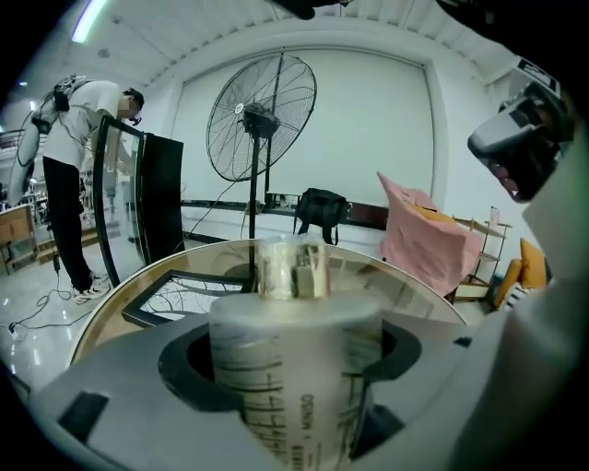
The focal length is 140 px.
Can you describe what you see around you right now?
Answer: I'm looking into a bright white room with a round table, a tall black fan, and a chair or similar piece draped in pink cloth. A translucent cylinder is right in front of me at my gripper. On the left, a person in a white top and dark trousers is leaning over beside a dark-framed glass door or panel.
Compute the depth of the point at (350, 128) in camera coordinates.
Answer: 1.15 m
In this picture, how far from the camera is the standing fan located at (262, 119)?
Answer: 0.64 m
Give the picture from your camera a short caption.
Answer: Gripper and translucent container in a fan-equipped room
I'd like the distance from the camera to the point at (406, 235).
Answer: 0.70 m
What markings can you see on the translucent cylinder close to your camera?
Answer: It has dark printed lettering and a series of dark lines on its side.
